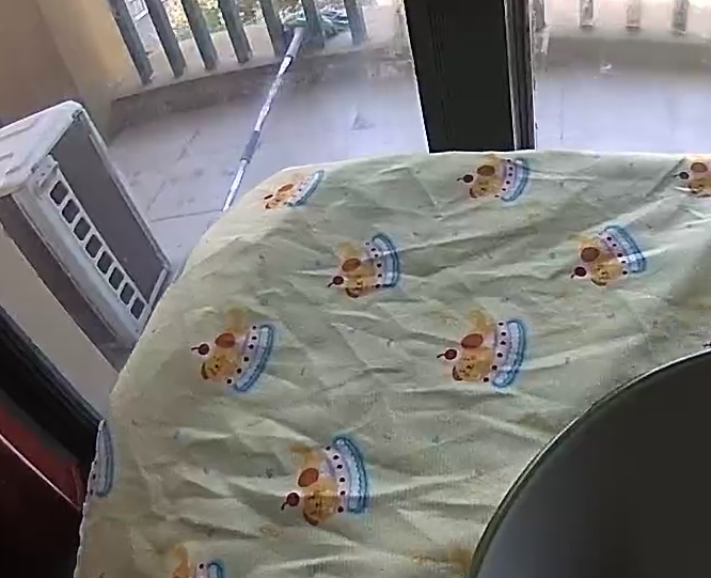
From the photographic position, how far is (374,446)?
0.255 metres

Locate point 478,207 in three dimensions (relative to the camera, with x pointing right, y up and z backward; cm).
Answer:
(6.1, 4.2, -33.2)

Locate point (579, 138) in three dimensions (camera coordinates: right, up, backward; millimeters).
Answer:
(519, 382, -1515)

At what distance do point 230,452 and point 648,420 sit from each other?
0.672ft

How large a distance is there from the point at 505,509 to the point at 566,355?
0.605 ft

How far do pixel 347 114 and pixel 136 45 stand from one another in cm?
97.0

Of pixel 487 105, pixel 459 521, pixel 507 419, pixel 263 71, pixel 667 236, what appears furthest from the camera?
pixel 263 71

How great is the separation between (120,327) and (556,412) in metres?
1.348

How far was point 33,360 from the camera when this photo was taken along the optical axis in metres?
1.009

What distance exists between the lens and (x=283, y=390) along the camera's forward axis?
0.284m

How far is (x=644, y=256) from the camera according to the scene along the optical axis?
283 mm

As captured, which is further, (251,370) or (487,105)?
(487,105)

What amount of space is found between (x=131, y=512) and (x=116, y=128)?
87.23 inches

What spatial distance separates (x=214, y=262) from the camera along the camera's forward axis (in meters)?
0.339

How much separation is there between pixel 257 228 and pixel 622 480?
0.284 meters

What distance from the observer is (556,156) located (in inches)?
13.70

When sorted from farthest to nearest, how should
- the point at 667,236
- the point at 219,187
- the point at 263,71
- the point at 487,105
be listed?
the point at 263,71 → the point at 219,187 → the point at 487,105 → the point at 667,236

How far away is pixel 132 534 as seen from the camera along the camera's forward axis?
0.252 m

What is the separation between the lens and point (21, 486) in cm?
77.5

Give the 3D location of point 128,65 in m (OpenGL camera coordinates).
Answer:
(-0.875, 0.835, -2.242)

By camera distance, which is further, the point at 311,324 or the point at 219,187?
the point at 219,187

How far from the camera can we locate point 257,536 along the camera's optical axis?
0.240 metres
